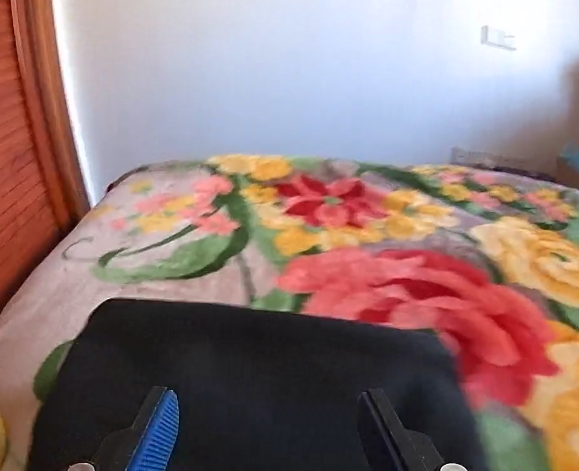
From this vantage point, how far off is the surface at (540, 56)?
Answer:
1.27m
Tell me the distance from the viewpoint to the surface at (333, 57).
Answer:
1.37m
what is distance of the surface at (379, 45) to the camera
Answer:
1.34m
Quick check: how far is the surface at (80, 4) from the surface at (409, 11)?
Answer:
1.26m
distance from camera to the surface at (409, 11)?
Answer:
1.27m
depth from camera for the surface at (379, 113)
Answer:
1.46m
